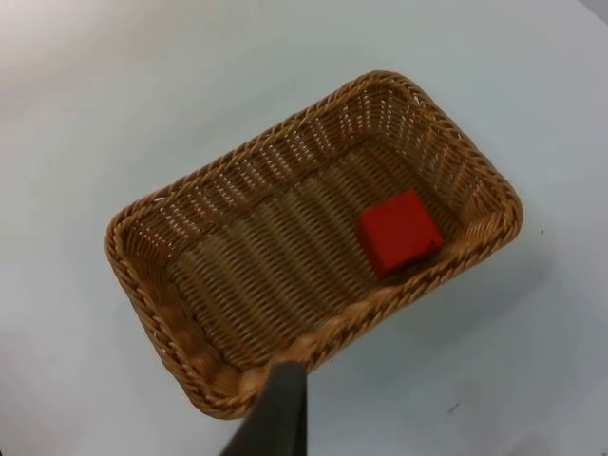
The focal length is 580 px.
(1) Which is at less depth: point <115, 91> or point <500, 392>? Answer in a sentence.
Solution: Of the two, point <115, 91> and point <500, 392>, the one nearest the camera is point <500, 392>.
(2) Point <195, 333> or point <292, 105>, farther from camera? Answer in a sentence.
Solution: Ranking point <195, 333> and point <292, 105> by depth, the farther comes out as point <292, 105>.
(3) Report the depth value at point <293, 323>. Use m. Answer in a sentence.
Solution: The distance from the camera to point <293, 323> comes out to 0.473 meters.
